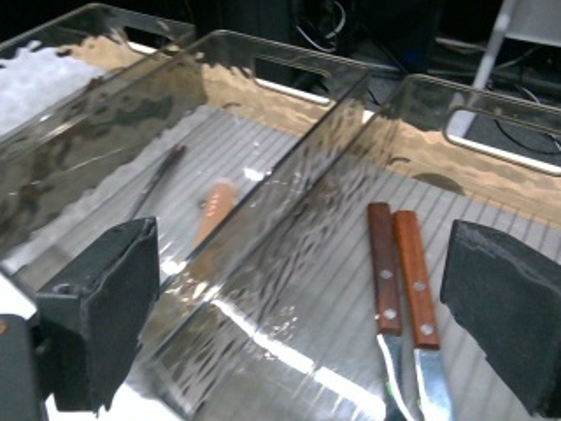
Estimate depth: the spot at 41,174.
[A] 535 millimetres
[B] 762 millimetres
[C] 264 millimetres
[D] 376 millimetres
C
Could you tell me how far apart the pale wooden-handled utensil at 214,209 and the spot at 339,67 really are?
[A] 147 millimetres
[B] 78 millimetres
A
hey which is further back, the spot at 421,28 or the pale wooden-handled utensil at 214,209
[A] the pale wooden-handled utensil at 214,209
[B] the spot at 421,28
B
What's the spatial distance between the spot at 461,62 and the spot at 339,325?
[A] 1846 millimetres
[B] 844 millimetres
A
